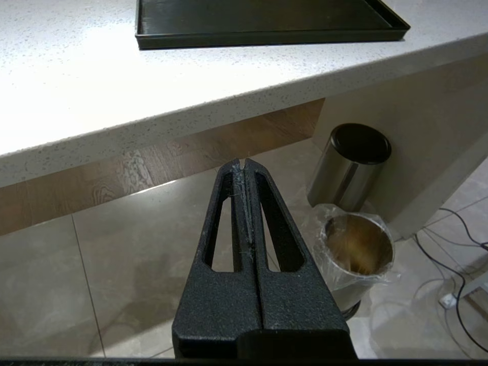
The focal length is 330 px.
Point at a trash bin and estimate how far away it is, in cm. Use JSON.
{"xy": [357, 153], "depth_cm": 110.9}
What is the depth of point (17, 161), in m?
0.282
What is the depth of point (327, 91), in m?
0.397
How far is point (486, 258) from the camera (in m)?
1.199
